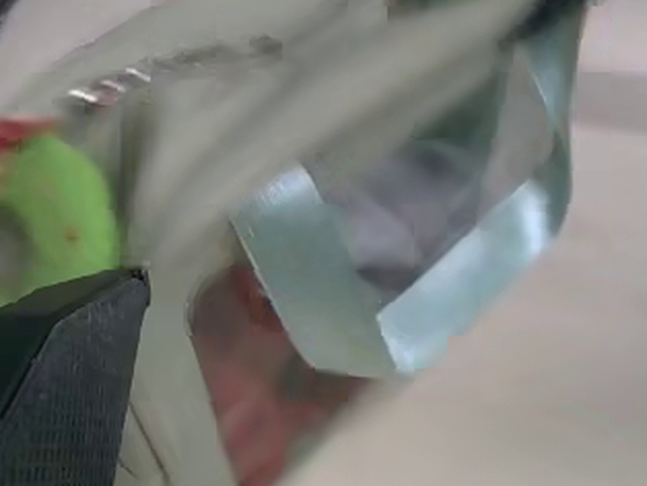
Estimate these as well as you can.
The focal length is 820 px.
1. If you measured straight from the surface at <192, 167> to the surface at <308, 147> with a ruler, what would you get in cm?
approx. 3.0 cm
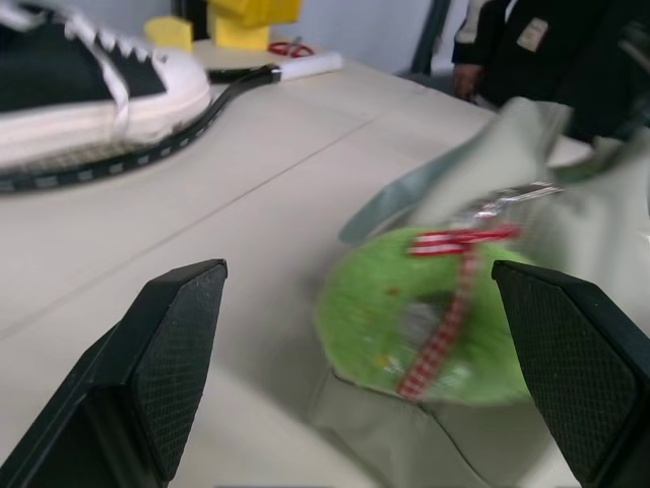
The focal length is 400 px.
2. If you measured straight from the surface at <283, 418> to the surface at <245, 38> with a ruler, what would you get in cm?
approx. 71.9 cm
